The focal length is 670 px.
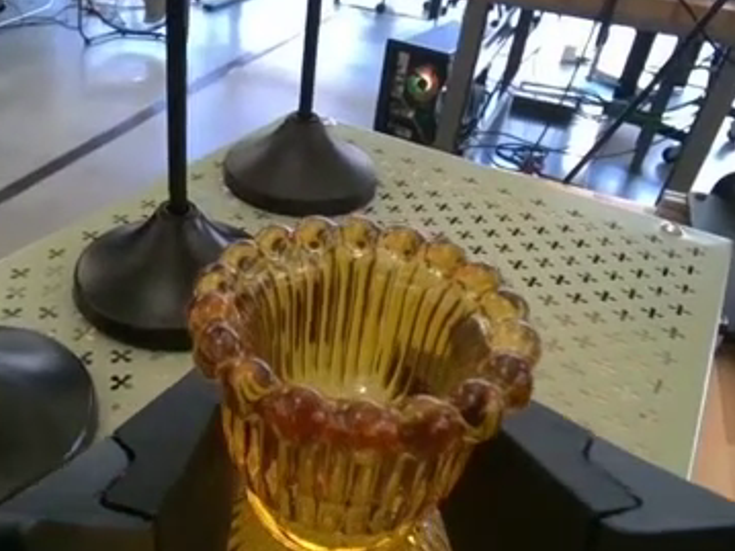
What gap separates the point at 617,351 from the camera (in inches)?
8.97

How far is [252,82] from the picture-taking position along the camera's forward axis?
3.12 m

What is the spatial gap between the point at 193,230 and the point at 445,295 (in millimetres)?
146

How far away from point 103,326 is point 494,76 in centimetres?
270.5

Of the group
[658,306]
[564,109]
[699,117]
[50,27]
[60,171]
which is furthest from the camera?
[50,27]

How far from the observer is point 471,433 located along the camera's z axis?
2.84 inches

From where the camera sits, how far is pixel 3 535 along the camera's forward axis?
0.107 feet

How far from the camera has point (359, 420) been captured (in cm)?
6.9

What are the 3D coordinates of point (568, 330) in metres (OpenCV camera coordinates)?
(0.065, 0.018, 0.232)

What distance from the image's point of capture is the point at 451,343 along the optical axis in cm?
9.0

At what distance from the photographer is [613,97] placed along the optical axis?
292.6 cm

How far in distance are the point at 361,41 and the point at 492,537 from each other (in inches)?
158.09

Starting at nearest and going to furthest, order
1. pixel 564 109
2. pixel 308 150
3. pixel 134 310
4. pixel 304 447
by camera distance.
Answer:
pixel 304 447
pixel 134 310
pixel 308 150
pixel 564 109

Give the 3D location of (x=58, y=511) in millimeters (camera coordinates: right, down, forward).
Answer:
(-27, 21, 55)

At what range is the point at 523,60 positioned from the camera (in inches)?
119.72

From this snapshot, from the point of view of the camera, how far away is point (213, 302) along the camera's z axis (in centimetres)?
8.4

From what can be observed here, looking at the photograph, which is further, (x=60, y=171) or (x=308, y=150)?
(x=60, y=171)

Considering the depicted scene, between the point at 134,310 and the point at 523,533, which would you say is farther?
the point at 134,310

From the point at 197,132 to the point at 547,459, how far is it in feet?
8.75

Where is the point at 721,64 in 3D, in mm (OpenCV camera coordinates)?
(772, -467, 1576)

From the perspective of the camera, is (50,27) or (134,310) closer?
(134,310)

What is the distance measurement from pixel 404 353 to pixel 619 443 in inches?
4.73

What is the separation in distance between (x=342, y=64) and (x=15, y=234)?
2056mm
